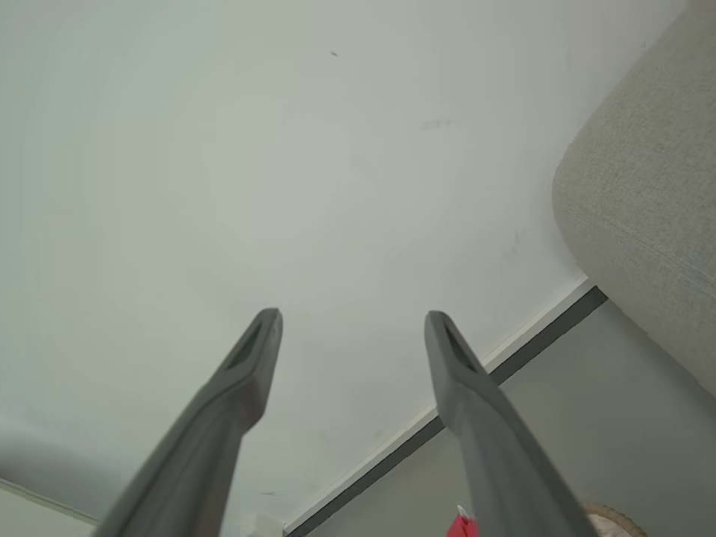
Please tell me the depth of point (119, 345) as seen from the camera. Give it in centimeters. About 66.1 cm.
Please tell me the depth of the seat located at (702, 186) as seen from the camera. Give it in centimeters. About 22.1 cm.
Please tell me the depth of point (550, 420) as seen from the camera. Give it in centimeters. About 57.6 cm.
Please tell me the depth of point (391, 280) as seen from the camera. Give it in centimeters. About 60.1 cm.
Please tell me the depth of point (165, 497) as seen from the camera. Give it in centimeters. About 5.7 cm.
Please tell me the depth of point (30, 465) as seen from the camera. Give it in centimeters. About 83.1 cm.
What's the depth of point (572, 171) in this frame, in centimeters? About 36.1 cm.
